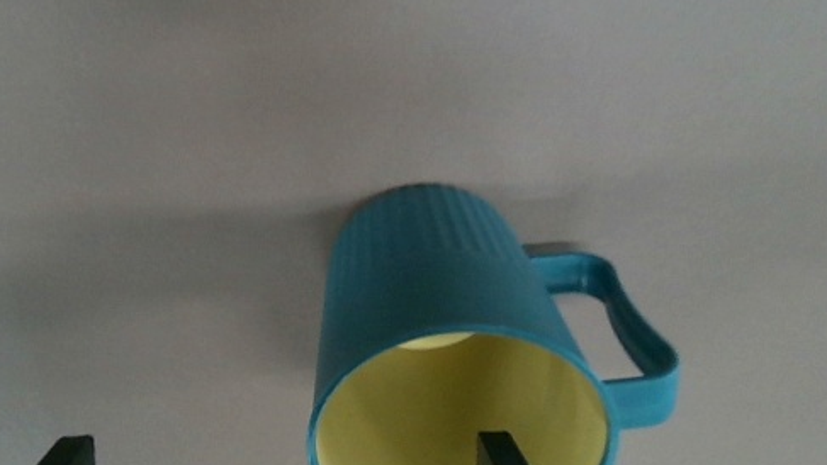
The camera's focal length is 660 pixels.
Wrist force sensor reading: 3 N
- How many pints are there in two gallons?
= There are 16 pints in two gallons.
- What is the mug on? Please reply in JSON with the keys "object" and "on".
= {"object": "mug", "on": "plain grey surface"}
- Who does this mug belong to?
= I can't tell from the photo who owns the mug.
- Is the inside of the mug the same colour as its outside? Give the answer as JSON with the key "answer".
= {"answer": "no"}
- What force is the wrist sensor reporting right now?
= The wrist force sensor is reporting 3 N.
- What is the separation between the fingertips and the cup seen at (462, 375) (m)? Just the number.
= 0.11
